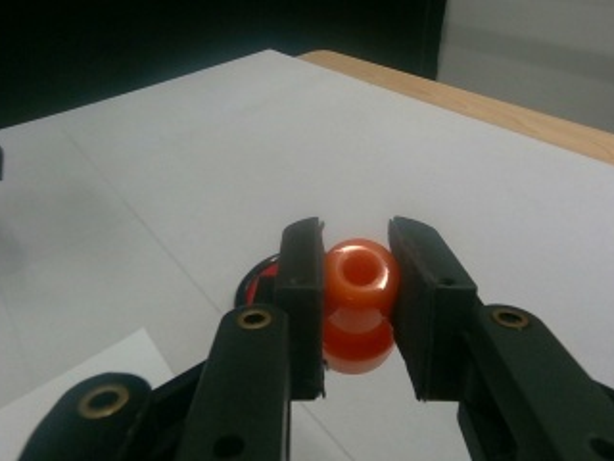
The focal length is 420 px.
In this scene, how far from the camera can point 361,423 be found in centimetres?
17.9

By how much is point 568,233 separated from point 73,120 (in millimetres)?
468

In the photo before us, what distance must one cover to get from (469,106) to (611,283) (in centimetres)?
28.3

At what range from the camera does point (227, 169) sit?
349 mm

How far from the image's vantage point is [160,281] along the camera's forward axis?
25.5cm

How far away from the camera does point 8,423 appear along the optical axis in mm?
192

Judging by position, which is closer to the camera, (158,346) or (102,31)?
(158,346)

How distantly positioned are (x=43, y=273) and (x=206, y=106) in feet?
0.82

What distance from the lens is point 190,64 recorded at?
25.46 inches

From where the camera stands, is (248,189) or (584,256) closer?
(584,256)

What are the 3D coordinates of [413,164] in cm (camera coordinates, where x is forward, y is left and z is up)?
(33.7, -8.7, 5.4)

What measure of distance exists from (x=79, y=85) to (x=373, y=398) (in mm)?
534

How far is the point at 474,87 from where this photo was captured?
65.29 inches

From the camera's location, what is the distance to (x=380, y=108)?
16.67 inches

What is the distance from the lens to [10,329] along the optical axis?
23.5cm

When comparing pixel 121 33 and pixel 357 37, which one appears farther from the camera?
pixel 357 37

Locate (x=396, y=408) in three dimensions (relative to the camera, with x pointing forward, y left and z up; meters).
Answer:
(0.183, -0.040, -0.078)

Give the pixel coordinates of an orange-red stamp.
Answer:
(355,289)
